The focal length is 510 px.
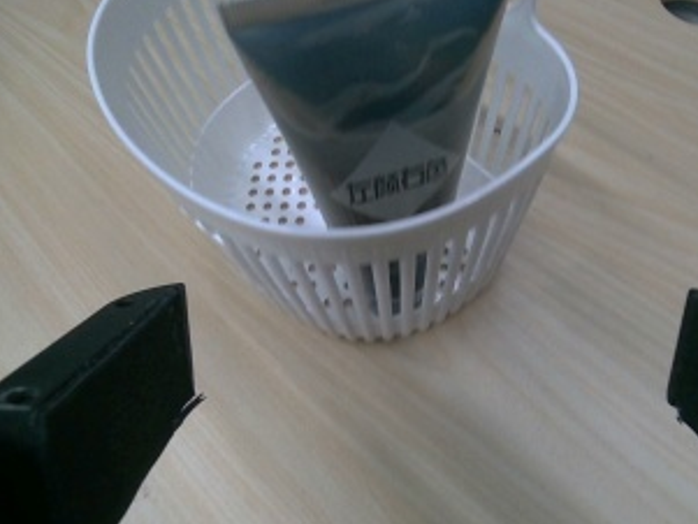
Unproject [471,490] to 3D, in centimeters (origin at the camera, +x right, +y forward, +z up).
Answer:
(4.6, 18.5, -8.5)

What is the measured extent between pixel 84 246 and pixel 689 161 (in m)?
0.302

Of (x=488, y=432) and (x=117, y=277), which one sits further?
(x=117, y=277)

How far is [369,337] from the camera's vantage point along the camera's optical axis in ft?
0.672

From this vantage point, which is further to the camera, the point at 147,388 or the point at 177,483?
the point at 177,483

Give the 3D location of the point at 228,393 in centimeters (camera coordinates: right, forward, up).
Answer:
(-5.0, 21.2, -5.4)

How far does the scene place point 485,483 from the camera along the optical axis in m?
0.185

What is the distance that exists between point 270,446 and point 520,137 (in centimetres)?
15.1

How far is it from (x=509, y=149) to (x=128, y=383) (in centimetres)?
15.8

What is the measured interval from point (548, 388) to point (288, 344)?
109 mm

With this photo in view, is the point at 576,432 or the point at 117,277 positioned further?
the point at 117,277

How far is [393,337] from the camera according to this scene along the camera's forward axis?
0.210 m

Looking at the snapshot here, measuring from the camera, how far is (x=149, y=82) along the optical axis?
0.196 meters

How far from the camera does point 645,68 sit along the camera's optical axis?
27.1 centimetres

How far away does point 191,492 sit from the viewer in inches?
7.71

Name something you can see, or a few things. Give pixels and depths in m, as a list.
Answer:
- white slotted plastic basket (353, 274): 0.146 m

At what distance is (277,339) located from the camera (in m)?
0.221

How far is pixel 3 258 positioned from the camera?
256 millimetres
